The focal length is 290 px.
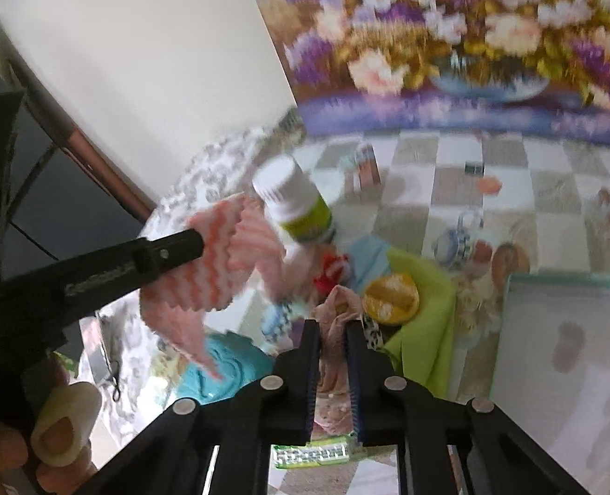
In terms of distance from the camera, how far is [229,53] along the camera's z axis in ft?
1.585

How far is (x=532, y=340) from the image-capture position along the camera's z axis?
0.571ft

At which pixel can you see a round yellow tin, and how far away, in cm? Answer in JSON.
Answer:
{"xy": [390, 297], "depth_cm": 23.7}

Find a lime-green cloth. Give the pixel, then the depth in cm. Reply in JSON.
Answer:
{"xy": [425, 334], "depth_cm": 21.1}

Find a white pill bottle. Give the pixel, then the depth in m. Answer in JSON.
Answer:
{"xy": [293, 202], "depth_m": 0.291}

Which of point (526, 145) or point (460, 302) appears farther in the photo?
point (526, 145)

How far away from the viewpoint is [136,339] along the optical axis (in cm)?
41.6

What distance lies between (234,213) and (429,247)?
0.680ft

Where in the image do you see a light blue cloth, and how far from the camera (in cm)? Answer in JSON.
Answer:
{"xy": [370, 253], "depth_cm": 28.5}

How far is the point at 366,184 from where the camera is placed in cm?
36.7

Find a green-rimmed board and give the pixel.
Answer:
(602, 371)

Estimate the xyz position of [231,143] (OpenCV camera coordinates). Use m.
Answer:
(-0.184, -0.253, 0.651)

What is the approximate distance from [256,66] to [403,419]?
24.13 inches

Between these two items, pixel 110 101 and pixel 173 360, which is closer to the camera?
pixel 173 360

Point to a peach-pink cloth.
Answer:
(339, 311)

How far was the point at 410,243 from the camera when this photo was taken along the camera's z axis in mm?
290

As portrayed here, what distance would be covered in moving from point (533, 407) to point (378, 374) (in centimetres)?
19.4

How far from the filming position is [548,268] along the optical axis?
0.198 metres

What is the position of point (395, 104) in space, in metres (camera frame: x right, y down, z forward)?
(0.131, -0.214, 0.372)

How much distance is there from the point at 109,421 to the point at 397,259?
52.7 centimetres

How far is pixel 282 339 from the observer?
296mm

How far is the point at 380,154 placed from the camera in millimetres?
389

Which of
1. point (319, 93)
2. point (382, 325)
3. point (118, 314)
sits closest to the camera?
point (382, 325)
